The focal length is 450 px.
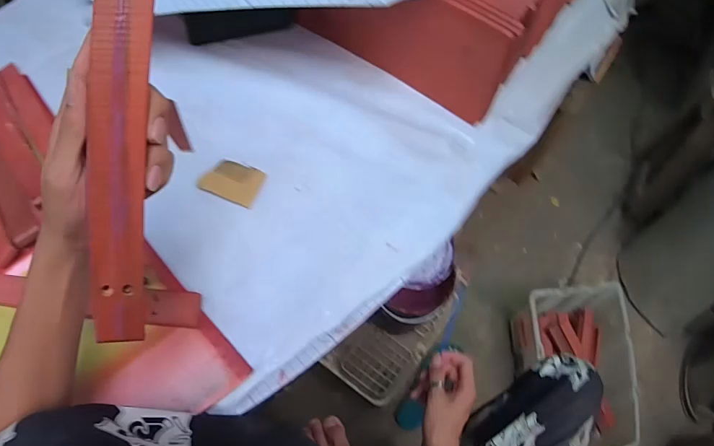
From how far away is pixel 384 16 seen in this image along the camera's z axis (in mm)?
546

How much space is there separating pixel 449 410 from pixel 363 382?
460 millimetres

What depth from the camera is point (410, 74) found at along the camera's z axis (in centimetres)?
59.5

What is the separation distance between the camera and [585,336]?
1110 mm

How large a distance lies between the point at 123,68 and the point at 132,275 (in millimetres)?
131

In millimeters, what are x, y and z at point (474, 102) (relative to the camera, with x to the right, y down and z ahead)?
(163, -154, 567)

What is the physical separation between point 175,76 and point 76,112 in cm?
42.3

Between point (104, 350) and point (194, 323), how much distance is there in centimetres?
9.7

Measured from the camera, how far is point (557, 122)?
1.619 m

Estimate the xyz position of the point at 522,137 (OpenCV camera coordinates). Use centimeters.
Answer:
(24.4, -11.5, 60.3)

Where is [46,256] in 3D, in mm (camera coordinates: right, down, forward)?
(-200, 25, 239)

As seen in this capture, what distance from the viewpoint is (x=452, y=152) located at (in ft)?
1.875

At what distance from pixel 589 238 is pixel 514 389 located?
990 mm

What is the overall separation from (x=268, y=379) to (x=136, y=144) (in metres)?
0.266

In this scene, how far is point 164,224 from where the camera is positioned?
45.8 centimetres

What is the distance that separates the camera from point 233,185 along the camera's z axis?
1.632 ft

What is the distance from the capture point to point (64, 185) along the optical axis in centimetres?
21.8

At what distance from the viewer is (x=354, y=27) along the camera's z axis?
0.596 metres
